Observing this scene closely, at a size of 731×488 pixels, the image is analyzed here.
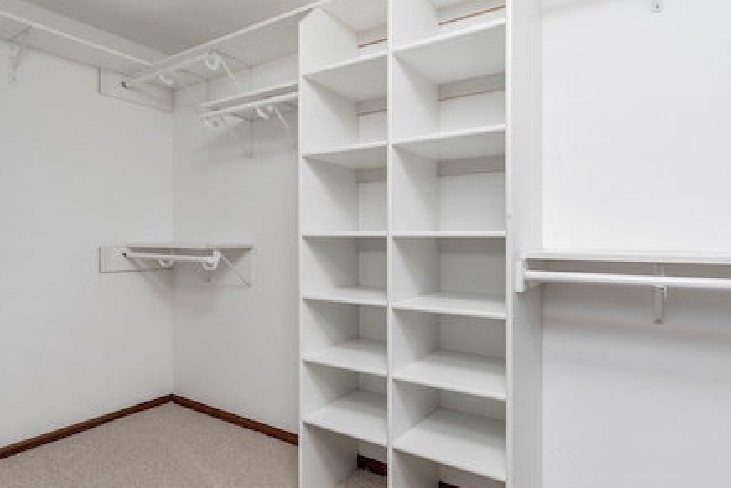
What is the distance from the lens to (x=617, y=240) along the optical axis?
1493 millimetres

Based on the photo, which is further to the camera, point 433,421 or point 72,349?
point 72,349

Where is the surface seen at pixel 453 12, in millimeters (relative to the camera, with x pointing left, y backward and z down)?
(-393, -1865, -1009)

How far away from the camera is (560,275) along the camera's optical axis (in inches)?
52.7

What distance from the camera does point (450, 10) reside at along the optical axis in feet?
6.16

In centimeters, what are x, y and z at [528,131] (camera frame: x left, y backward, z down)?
(-59, -151, -40)

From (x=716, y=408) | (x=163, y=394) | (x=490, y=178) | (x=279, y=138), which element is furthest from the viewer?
(x=163, y=394)

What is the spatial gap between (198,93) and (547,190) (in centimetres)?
233

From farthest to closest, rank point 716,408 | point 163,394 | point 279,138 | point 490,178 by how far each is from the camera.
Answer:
point 163,394 → point 279,138 → point 490,178 → point 716,408

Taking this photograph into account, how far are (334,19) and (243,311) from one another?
1699 millimetres

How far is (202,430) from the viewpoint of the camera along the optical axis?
2689mm

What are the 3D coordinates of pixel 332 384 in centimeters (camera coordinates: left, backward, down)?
(14, -206, 65)

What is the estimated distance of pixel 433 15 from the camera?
6.04 feet

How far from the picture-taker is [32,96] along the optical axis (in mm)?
2511

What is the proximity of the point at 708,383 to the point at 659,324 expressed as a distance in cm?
23

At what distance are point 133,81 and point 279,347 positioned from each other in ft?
5.86

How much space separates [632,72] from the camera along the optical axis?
57.3 inches

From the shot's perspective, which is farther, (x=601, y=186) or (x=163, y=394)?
(x=163, y=394)

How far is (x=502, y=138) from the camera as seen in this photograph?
4.86 feet

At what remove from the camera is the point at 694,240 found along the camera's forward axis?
135 cm

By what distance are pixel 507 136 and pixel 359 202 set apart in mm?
947

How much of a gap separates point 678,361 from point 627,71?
1030mm

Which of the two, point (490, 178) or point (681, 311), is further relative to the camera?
point (490, 178)
